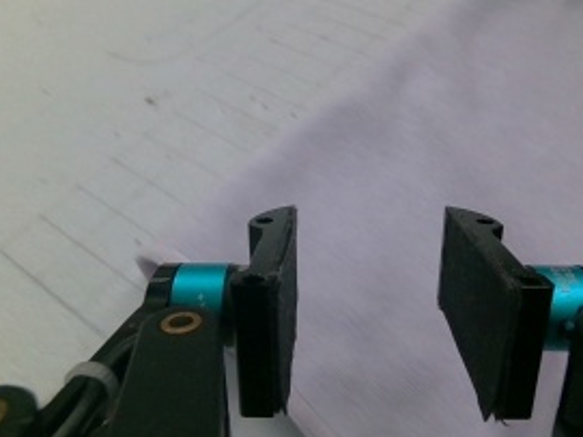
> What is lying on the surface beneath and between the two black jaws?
A pale purple cloth
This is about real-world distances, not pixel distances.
> Report the point-to-point distance between point (52, 235) and point (452, 345). Tell me briefly.
About 6.3 inches.
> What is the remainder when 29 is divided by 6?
The remainder is 5.
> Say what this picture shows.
A gripper with two black jaws is held open above a pale lavender cloth on a whitish surface.
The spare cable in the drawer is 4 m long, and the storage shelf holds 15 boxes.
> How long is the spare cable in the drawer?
The spare cable is 4 m long.
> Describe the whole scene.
Two black gripper jaws with shiny teal parts reach in from the bottom of the view, with a gap between them. Below them, a light purple cloth covers much of the right side of a whitish surface. The uncovered part of the surface on the left has thin dark lines and a few small marks.
